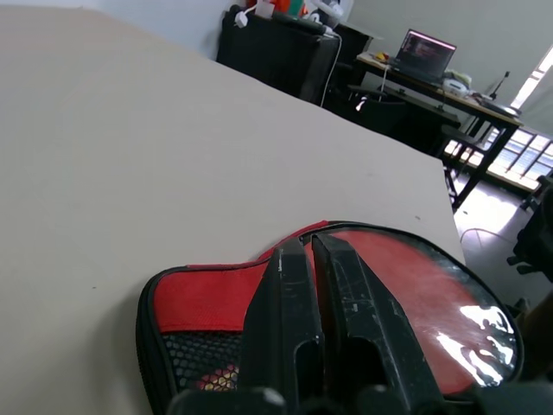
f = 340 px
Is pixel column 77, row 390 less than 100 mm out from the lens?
no
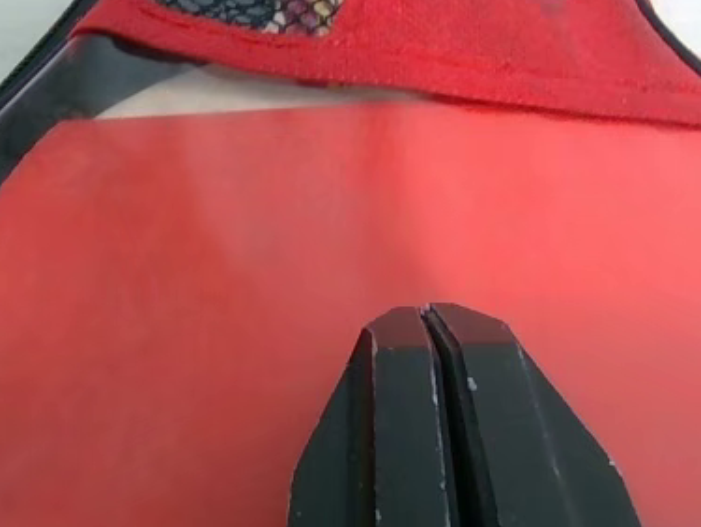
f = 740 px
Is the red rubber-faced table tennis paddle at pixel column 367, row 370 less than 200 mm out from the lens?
yes
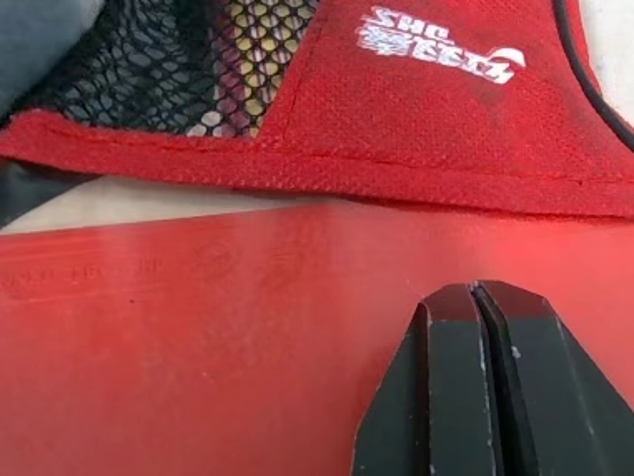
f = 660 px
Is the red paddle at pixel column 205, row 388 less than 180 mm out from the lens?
yes
